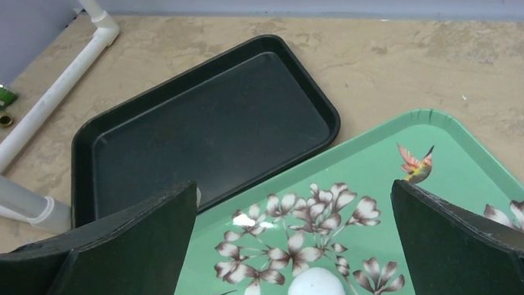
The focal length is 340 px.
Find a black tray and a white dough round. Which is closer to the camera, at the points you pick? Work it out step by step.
Black tray: at (233, 121), depth ≈ 45.9 cm
White dough round: at (316, 293), depth ≈ 28.8 cm
Comparison: 28.8 < 45.9
Closer to the camera: white dough round
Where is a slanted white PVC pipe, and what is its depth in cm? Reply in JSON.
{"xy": [4, 200], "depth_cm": 34.5}
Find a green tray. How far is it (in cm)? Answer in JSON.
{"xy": [265, 235], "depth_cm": 35.1}
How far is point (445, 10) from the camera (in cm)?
50.2
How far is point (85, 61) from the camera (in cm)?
60.4
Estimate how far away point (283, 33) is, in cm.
54.9
